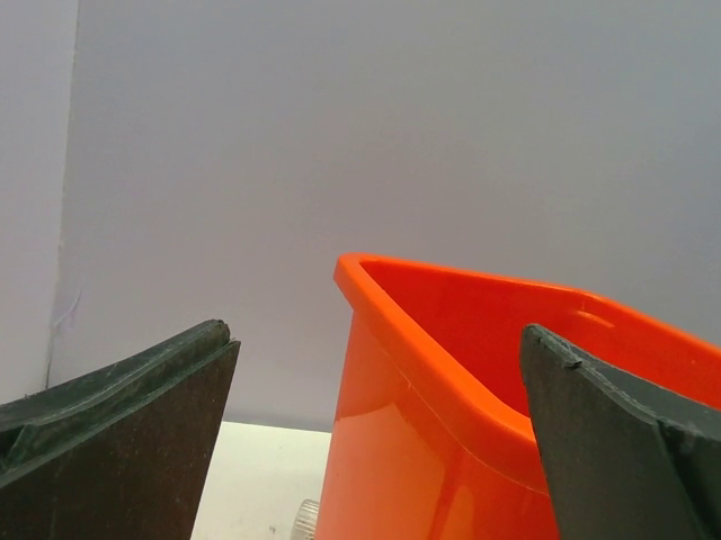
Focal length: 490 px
Input: Compared with the surface at (x=444, y=460), is the surface at (x=650, y=147) farther from the camera? Return a boolean.
Output: True
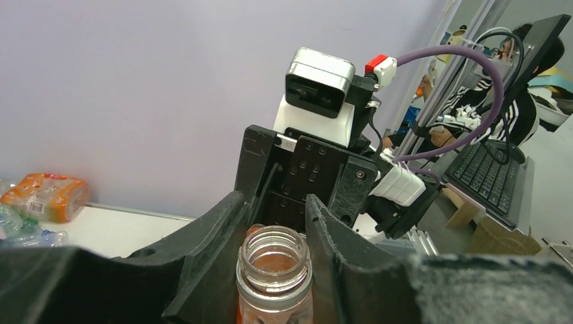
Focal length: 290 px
Input: Compared with the surface at (x=237, y=135), is the surface at (x=61, y=304) farther from the camera? Return a boolean.
Output: False
